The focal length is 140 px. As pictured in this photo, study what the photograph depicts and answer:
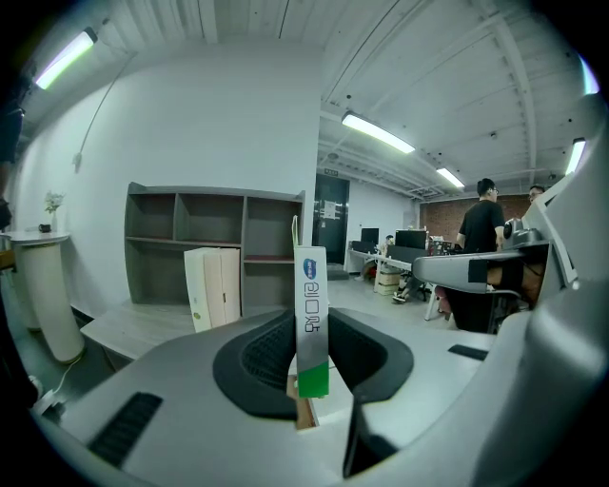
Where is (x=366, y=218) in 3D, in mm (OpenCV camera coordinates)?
(1754, -600, 3880)

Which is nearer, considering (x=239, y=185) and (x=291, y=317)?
(x=291, y=317)

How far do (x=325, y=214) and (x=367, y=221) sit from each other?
128.4cm

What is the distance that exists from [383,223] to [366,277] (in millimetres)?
1747

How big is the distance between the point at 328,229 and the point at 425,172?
9.587ft

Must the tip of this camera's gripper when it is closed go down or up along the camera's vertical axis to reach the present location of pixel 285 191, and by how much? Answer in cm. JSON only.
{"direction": "up", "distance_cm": 30.5}

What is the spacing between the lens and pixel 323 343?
91 mm

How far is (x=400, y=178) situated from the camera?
336.9cm

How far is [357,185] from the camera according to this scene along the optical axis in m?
3.746

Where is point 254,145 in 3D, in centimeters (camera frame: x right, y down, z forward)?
(-26.6, -49.8, 65.6)

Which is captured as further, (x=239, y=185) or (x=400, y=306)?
(x=400, y=306)

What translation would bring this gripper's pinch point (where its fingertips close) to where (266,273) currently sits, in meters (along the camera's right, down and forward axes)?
(-0.211, 0.129, 0.629)

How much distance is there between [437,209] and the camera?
370.9 centimetres

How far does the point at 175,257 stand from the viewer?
0.585 meters

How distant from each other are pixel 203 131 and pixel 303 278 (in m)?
0.931

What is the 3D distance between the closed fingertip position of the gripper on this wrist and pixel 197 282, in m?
0.506

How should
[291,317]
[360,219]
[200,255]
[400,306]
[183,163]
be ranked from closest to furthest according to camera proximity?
[291,317]
[200,255]
[183,163]
[400,306]
[360,219]

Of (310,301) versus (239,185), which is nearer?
(310,301)

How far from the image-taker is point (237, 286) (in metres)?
0.574

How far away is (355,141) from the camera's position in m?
2.246

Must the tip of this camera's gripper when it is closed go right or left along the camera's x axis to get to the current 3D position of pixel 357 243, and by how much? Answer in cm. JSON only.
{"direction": "right", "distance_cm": 126.4}

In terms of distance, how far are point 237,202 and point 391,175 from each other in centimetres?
407.4

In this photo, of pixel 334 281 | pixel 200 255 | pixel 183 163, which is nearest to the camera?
pixel 200 255

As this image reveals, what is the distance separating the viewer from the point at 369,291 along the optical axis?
269.6 centimetres

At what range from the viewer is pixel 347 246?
12.315 ft

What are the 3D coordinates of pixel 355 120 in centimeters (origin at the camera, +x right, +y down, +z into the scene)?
(55.6, -131.9, 127.4)

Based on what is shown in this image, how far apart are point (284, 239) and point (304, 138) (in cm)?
59.6
